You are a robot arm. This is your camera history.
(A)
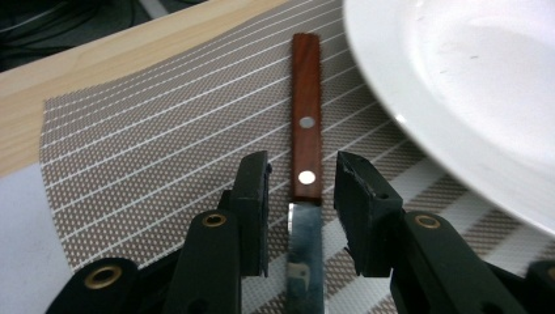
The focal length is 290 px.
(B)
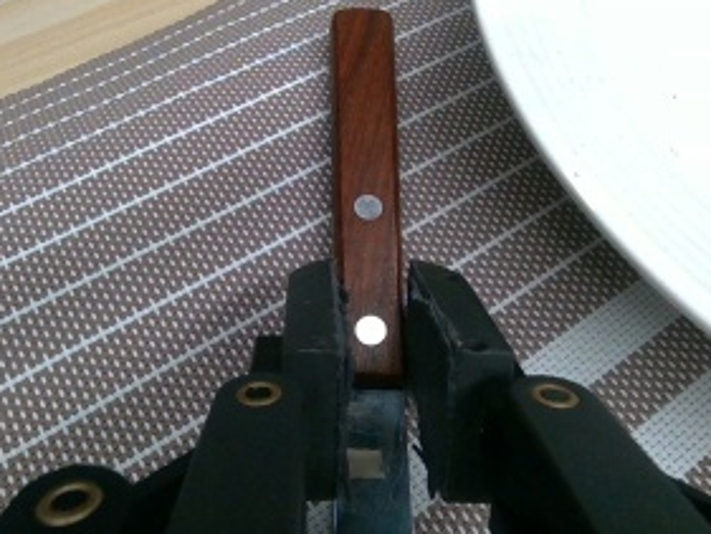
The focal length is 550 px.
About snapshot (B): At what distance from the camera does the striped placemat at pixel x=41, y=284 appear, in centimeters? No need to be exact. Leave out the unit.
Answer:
11
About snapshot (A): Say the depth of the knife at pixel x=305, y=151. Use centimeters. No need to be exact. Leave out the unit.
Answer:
12
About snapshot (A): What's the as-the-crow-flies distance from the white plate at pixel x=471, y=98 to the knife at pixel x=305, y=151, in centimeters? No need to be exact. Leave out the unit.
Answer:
9
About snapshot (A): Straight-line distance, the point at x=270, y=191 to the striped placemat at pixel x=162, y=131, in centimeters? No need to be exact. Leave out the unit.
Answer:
6
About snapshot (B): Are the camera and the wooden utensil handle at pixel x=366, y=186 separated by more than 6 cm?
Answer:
Yes.
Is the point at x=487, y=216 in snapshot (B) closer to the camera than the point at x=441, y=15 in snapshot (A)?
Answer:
Yes.
